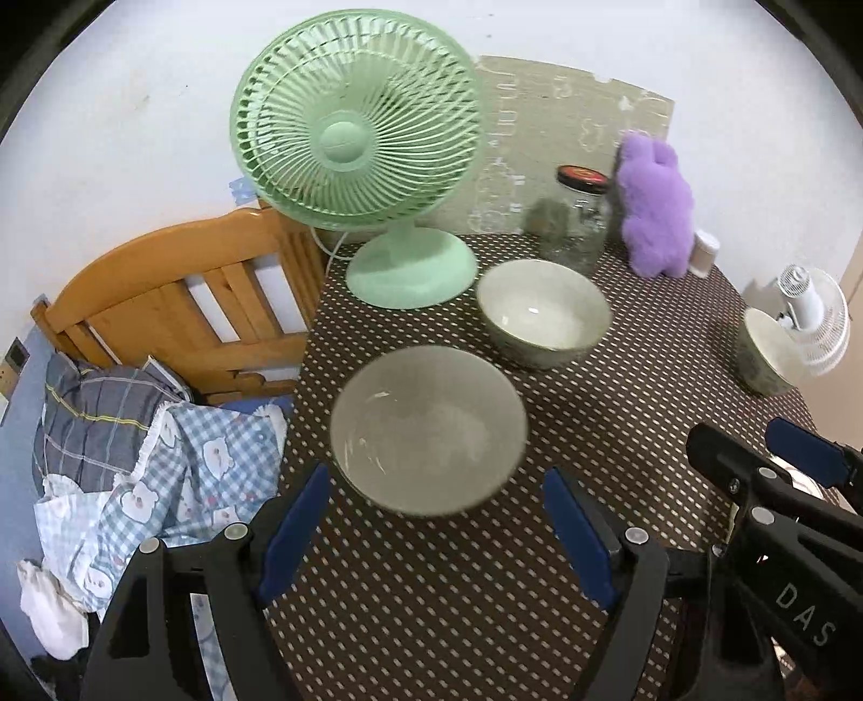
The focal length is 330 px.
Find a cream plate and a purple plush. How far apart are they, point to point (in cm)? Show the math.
Cream plate: pixel (430, 427), depth ~ 24.5 cm
Purple plush: pixel (654, 191), depth ~ 33.5 cm
Gap across the image ~ 42.9 cm
Depth gap = 33.5 - 24.5 = 9.0 cm
Total distance = sqrt(gap across the image**2 + depth gap**2) = sqrt(42.9**2 + 9.0**2) = 43.8 cm
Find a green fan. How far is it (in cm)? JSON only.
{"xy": [357, 120], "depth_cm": 17.6}
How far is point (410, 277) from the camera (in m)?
0.384
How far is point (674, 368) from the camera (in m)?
0.309
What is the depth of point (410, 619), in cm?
18.9
